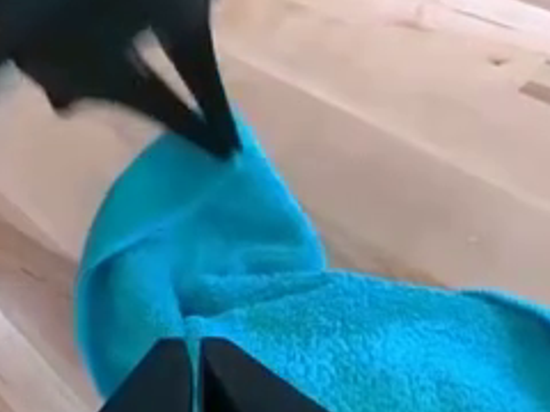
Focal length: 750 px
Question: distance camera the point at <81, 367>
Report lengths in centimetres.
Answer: 31.7 centimetres

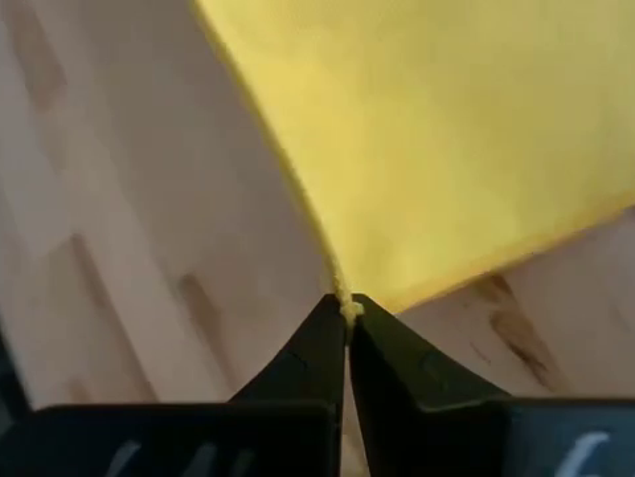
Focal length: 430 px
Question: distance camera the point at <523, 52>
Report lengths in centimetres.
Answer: 14.9 centimetres

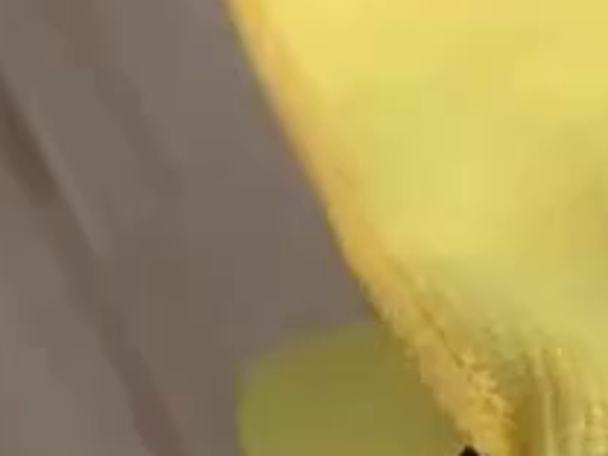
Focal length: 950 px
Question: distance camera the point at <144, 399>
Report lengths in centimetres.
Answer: 29.9 centimetres

